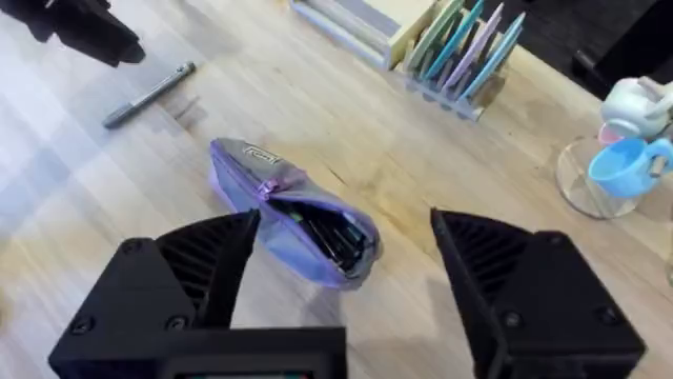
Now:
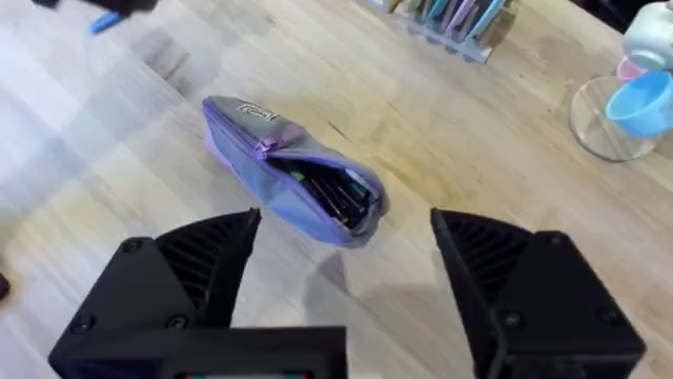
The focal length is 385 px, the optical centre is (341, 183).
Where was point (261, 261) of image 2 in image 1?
[255, 298]
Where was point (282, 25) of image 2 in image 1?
[289, 76]
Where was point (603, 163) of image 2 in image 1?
[587, 220]
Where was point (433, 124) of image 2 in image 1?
[428, 175]
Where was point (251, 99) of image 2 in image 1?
[256, 141]
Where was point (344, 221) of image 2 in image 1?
[339, 263]
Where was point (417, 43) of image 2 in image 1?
[414, 99]
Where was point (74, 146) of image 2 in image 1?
[80, 177]
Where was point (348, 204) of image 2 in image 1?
[343, 247]
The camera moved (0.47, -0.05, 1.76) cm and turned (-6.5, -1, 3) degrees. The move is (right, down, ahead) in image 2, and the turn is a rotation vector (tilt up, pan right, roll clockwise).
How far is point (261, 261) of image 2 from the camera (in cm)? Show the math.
Match in image 1: (255, 298)
Lens distortion: small
Corrected for the turn = (255, 298) rotated by (6.5, 1, -3) degrees = (269, 255)
Parallax in x = 269 - 261 = 8 px, too small to triangulate
Depth ≈ 42.9 cm
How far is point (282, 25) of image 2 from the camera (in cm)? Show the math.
Match in image 1: (289, 76)
Lens distortion: small
Corrected for the turn = (289, 76) rotated by (6.5, 1, -3) degrees = (287, 30)
Parallax in x = 287 - 282 = 5 px, too small to triangulate
Depth ≈ 49.4 cm
